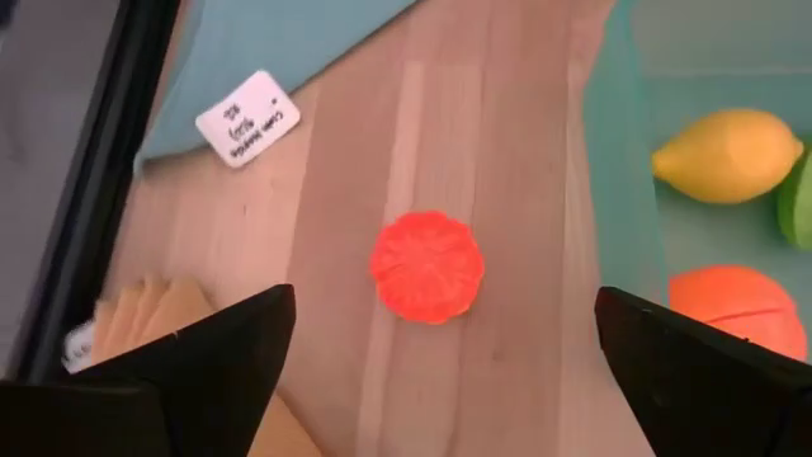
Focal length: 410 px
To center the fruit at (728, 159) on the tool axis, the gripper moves 12.9 cm right and 2.5 cm up.
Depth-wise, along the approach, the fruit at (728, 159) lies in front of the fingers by 8.2 cm.
